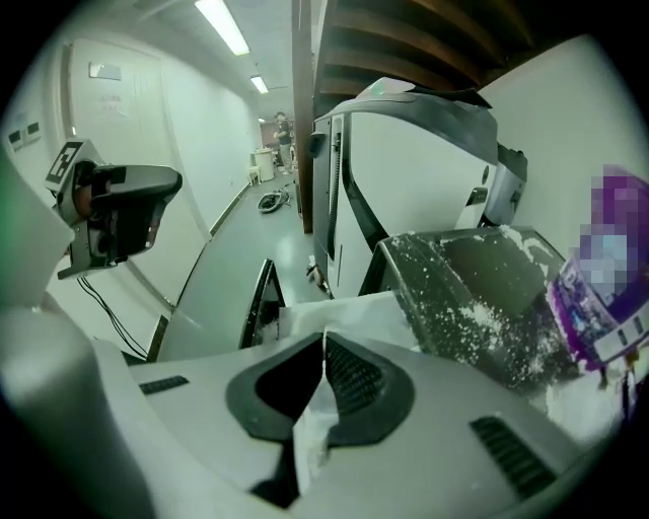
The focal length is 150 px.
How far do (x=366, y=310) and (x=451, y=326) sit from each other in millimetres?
75

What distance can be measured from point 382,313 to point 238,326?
3.654 feet

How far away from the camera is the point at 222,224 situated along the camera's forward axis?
2061 millimetres

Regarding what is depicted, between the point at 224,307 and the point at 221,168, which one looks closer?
the point at 224,307

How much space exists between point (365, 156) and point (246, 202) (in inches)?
113.68

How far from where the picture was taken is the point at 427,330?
0.262ft

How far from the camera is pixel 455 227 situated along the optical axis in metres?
0.325

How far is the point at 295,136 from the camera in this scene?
3.447 ft

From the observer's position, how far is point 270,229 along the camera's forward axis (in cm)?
182.1

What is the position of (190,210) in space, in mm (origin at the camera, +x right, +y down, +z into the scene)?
(-1521, -520, 1364)

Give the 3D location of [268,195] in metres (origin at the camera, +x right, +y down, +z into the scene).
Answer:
(-0.958, -1.046, 2.426)

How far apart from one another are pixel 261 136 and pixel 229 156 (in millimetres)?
2271

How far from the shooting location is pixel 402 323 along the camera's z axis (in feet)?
0.410

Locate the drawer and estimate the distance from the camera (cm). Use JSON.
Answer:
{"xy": [349, 304], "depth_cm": 14.4}

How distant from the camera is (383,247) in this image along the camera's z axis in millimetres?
145

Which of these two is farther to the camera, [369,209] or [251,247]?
[251,247]

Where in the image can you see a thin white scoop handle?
(307, 432)

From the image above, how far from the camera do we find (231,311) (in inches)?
40.02

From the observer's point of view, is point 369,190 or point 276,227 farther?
point 276,227
